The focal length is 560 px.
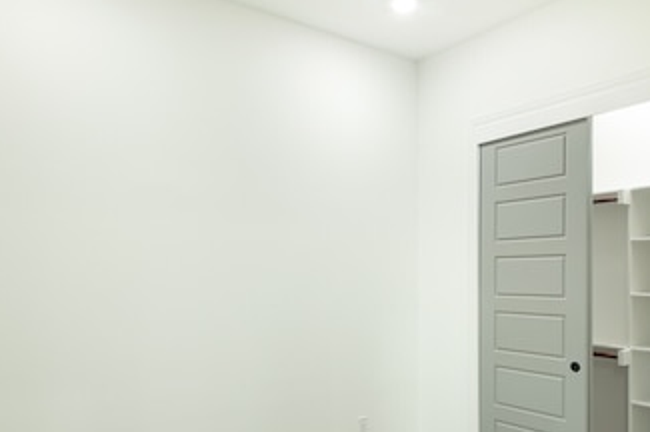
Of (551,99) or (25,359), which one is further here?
(551,99)

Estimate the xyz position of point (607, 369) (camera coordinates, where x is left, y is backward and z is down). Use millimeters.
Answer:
(-1986, -3803, 1087)

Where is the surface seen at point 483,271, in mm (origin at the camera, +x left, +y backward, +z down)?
(-1084, -3785, 392)

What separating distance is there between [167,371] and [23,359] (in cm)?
73

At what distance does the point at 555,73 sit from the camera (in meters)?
3.54

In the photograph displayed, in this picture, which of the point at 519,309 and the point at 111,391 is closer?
the point at 111,391

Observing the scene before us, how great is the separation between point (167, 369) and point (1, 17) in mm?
1939

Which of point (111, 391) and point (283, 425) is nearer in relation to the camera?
point (111, 391)

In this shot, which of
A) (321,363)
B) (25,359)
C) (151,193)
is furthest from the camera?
(321,363)

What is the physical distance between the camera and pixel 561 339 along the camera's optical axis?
3298mm

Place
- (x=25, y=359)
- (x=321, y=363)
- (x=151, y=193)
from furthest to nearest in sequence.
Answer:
(x=321, y=363), (x=151, y=193), (x=25, y=359)

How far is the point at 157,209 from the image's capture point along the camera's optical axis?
313 centimetres

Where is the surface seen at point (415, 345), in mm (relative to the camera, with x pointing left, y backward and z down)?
(-702, -4230, 1017)

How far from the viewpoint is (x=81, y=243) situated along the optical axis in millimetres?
2867

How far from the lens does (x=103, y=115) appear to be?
302cm

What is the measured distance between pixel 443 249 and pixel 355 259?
0.69 metres

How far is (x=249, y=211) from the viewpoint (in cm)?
348

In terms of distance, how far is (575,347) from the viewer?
3.21 meters

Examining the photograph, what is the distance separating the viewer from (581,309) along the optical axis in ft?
10.5

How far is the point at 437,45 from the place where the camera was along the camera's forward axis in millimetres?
4238

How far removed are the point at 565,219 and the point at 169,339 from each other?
7.96 ft

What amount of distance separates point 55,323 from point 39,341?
112 millimetres

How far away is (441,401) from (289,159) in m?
2.09
